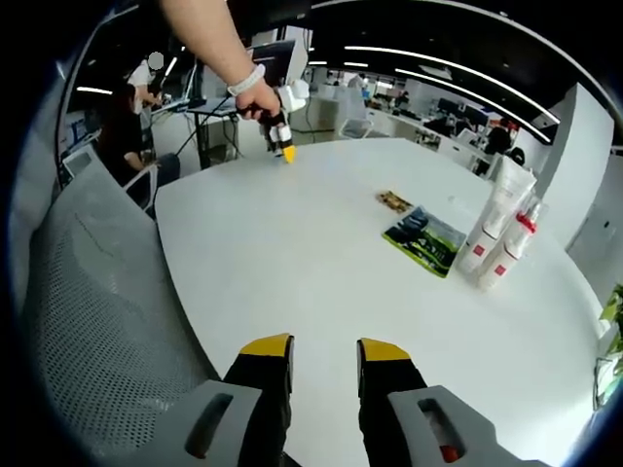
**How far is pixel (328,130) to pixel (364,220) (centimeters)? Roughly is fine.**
361

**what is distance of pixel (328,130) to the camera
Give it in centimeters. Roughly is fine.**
333

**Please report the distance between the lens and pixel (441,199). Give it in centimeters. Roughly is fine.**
44

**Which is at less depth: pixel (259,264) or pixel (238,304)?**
pixel (238,304)

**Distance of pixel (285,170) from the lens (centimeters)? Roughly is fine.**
42

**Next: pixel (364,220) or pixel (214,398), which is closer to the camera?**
pixel (214,398)

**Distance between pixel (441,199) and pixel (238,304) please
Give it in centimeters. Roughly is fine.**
49

